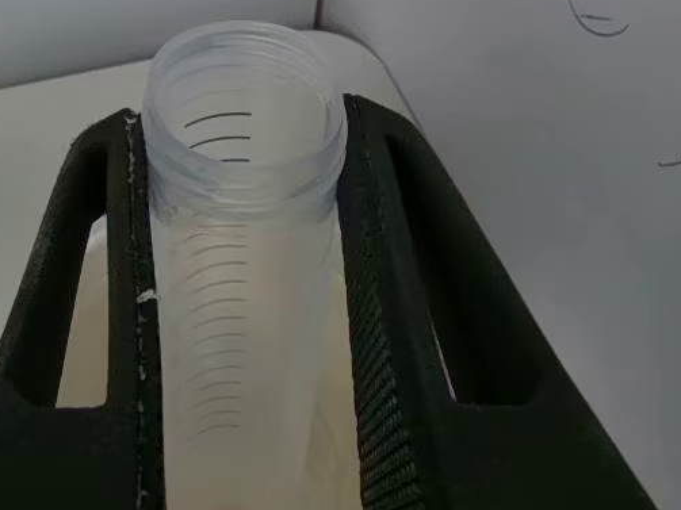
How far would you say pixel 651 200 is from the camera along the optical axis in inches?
8.13

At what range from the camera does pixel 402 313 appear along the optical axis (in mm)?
94

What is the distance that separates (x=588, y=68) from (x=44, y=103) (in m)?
0.19

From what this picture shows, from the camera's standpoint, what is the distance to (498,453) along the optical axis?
8.2cm

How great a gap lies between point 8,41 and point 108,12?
3.9 centimetres

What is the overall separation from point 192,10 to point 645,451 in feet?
0.70

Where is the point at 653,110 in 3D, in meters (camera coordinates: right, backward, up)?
(0.064, -0.197, 0.031)

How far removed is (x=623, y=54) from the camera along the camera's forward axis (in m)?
0.20

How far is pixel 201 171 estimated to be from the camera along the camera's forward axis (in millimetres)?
115

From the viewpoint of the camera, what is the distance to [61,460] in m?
0.08

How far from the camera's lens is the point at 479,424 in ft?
0.28

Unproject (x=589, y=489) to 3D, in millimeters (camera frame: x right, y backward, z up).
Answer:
(20, -80, -19)

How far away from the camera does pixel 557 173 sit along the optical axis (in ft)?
0.78

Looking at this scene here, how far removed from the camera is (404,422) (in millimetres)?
85

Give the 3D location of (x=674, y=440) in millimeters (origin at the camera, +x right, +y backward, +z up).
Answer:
(74, -224, -42)

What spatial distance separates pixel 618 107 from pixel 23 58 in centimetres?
21.2

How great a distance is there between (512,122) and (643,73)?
5.7 cm
